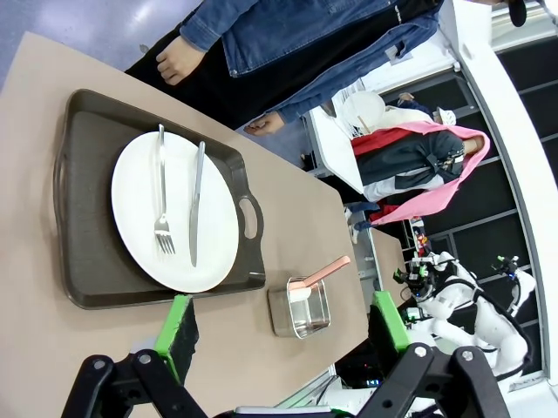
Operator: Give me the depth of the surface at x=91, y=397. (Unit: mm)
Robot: That's 73 millimetres.
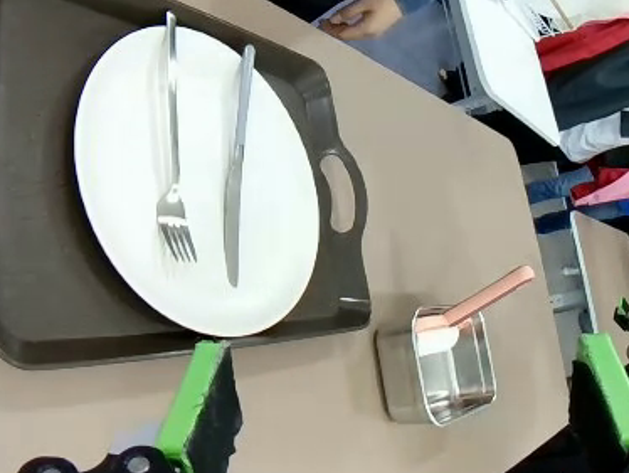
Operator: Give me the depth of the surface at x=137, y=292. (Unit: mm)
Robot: That's 401 millimetres.
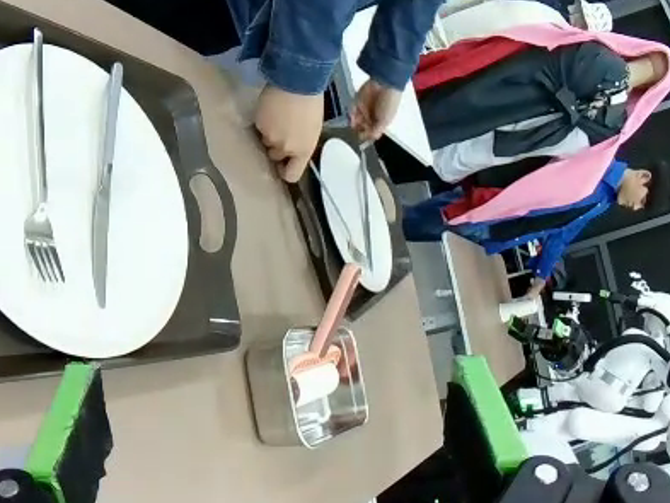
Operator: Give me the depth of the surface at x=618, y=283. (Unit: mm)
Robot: That's 4422 millimetres.
